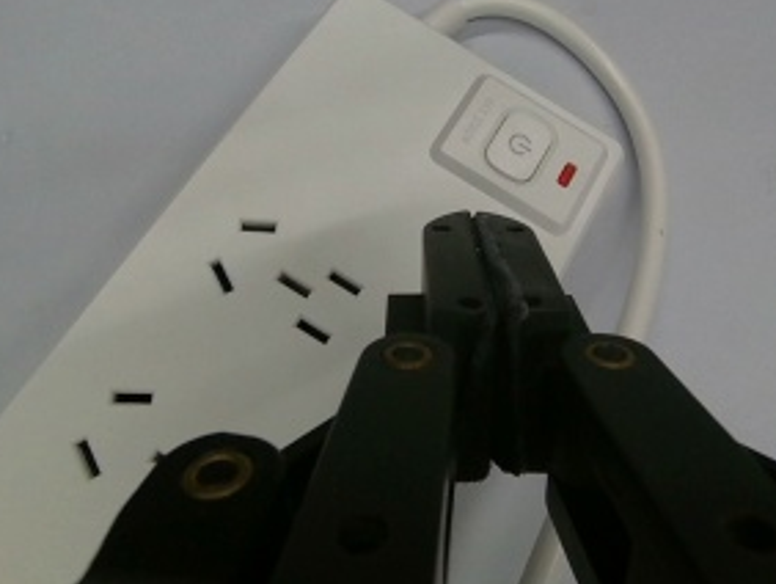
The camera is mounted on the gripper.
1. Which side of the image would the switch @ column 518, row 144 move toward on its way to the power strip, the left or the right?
Left.
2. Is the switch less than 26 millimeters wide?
Yes.
